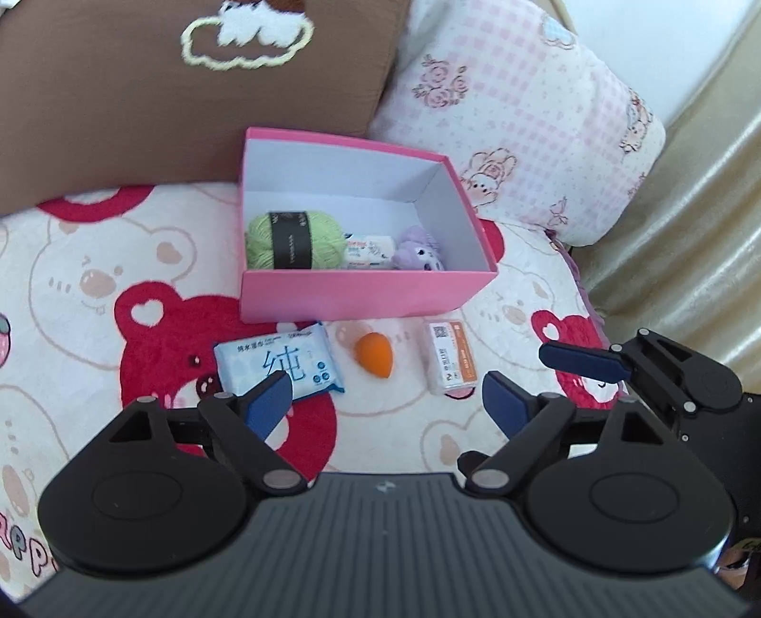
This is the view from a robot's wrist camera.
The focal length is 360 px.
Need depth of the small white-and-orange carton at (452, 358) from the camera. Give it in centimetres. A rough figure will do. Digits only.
42
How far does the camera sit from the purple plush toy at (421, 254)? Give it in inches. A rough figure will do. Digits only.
18
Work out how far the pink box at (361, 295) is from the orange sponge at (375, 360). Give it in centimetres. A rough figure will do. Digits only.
8
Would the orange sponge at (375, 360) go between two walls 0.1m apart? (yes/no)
yes
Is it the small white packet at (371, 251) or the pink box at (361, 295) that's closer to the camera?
pink box
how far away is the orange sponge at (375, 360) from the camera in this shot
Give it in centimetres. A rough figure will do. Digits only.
39
